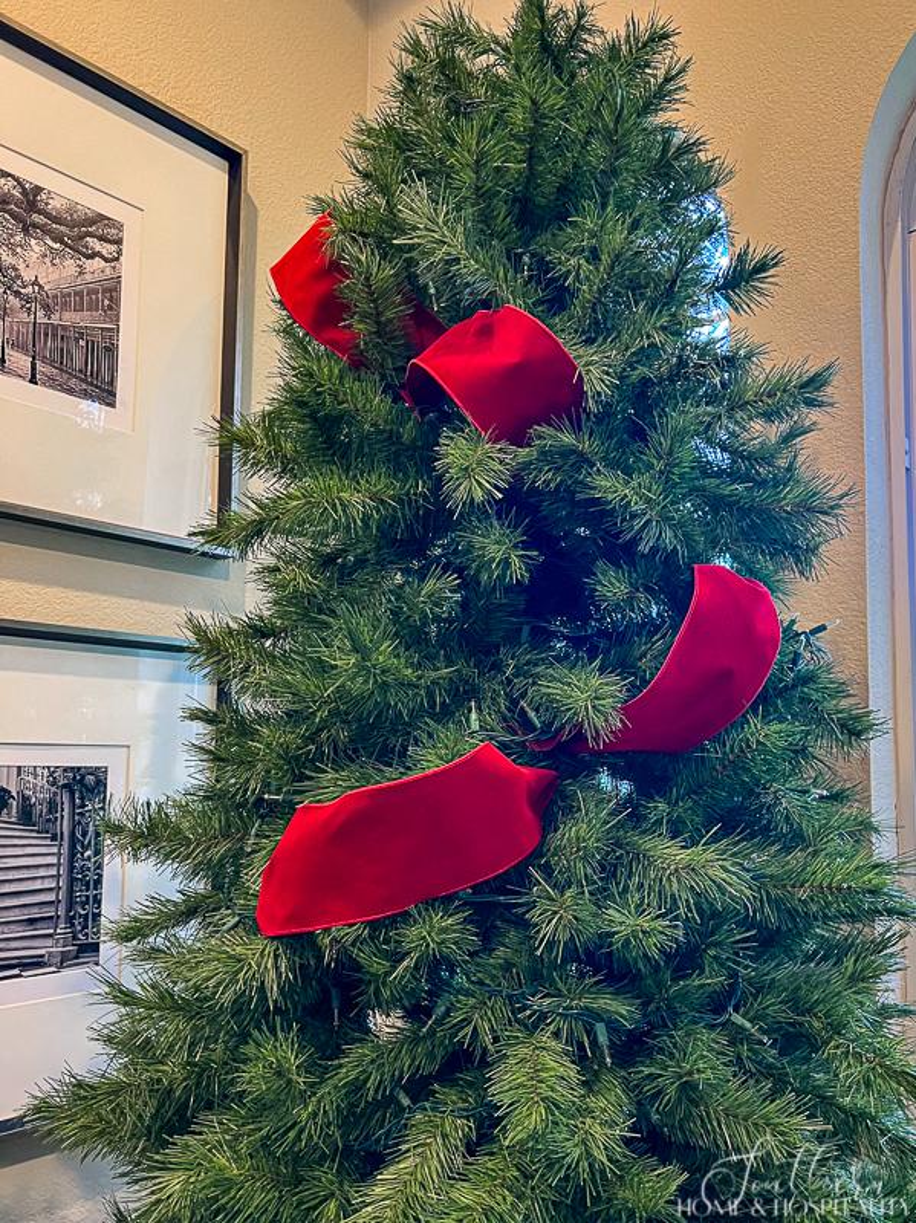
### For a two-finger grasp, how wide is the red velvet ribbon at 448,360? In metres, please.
0.110 m

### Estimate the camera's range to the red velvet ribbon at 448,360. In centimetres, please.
134.9 cm

